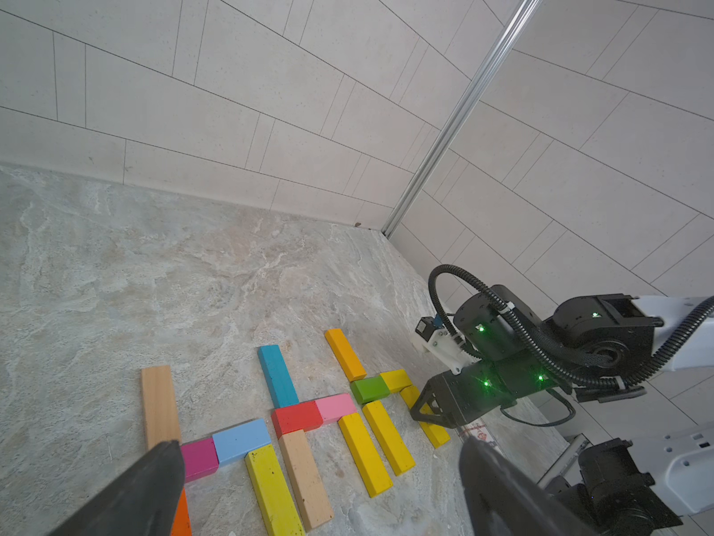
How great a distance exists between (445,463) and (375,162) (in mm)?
702

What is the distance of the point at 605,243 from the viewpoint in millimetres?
705

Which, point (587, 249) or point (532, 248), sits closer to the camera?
point (587, 249)

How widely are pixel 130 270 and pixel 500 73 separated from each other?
97.2 centimetres

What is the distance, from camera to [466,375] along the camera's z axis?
42.3cm

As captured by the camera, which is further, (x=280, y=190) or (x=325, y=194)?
(x=325, y=194)

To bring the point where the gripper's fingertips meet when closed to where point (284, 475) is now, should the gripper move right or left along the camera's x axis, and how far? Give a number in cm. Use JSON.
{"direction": "left", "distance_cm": 7.0}

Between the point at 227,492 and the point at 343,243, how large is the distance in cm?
60.5

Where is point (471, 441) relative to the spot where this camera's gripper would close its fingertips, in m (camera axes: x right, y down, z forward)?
(0.044, -0.007, -0.003)

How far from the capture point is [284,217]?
0.739 metres

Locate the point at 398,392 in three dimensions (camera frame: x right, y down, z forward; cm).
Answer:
(6.6, 19.6, 50.5)

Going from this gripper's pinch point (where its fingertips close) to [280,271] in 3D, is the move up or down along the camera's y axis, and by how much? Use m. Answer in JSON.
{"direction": "up", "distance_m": 0.046}

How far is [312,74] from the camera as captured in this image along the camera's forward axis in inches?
24.63

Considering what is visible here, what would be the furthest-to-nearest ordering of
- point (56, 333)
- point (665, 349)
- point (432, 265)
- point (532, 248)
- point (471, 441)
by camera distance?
1. point (432, 265)
2. point (532, 248)
3. point (665, 349)
4. point (56, 333)
5. point (471, 441)

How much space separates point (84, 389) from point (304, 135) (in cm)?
60.9

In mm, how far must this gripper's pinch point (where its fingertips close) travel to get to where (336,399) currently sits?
338

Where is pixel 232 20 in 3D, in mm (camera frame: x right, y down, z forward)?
(-212, -386, 496)

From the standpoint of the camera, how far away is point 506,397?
40.3 cm

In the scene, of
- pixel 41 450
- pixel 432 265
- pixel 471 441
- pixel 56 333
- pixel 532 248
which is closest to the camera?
pixel 471 441

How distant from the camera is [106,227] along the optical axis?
414mm

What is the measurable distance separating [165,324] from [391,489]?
346 mm

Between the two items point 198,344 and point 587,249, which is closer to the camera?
point 198,344

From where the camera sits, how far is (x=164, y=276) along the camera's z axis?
15.95 inches

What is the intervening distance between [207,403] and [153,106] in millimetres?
486

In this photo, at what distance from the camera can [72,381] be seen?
25.5cm

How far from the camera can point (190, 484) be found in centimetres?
25.5

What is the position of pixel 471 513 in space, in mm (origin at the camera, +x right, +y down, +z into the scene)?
(32, 65, 86)
